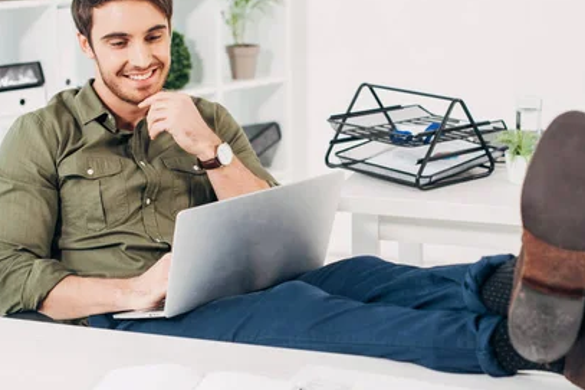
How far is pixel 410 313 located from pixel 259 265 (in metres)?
0.39

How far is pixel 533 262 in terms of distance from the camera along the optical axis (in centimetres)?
161

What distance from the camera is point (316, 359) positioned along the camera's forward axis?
5.70 feet

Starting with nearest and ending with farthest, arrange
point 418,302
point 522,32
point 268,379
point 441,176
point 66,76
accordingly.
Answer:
point 268,379
point 418,302
point 441,176
point 66,76
point 522,32

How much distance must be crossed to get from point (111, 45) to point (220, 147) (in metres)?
0.31

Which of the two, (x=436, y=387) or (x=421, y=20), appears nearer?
(x=436, y=387)

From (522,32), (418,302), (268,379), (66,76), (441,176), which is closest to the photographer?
(268,379)

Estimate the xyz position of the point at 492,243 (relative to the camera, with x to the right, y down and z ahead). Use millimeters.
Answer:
(427, 104, 2501)

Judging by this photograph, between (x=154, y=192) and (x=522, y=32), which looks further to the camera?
(x=522, y=32)

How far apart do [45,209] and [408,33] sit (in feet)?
8.16

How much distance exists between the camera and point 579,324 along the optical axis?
1596 mm

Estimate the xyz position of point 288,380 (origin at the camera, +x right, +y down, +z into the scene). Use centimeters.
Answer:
(-1, 26, 164)

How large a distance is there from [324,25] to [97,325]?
2.71 metres

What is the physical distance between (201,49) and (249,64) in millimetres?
256

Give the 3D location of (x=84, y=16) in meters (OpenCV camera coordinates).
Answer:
(-0.44, -0.38, 2.50)

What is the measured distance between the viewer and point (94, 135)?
246 cm

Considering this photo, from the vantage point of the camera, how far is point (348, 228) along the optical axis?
488 cm

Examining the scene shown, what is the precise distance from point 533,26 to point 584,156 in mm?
2843

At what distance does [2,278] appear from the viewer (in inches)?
89.9

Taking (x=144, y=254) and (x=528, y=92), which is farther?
(x=528, y=92)

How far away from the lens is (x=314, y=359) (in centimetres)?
174

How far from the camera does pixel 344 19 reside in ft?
15.3

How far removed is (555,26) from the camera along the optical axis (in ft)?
14.2
